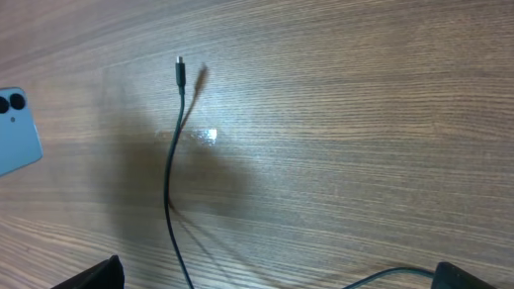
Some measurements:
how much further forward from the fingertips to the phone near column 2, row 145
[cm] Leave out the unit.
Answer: 18
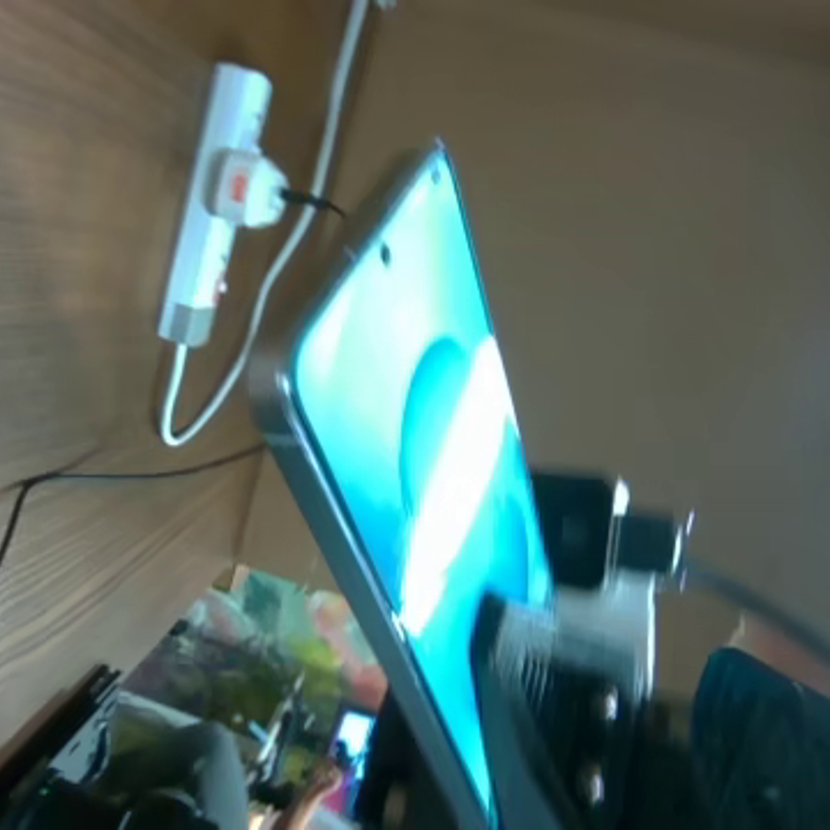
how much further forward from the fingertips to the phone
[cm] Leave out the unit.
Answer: 4
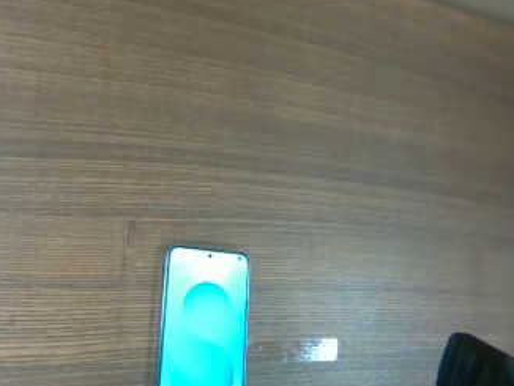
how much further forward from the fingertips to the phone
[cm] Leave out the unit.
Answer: 23
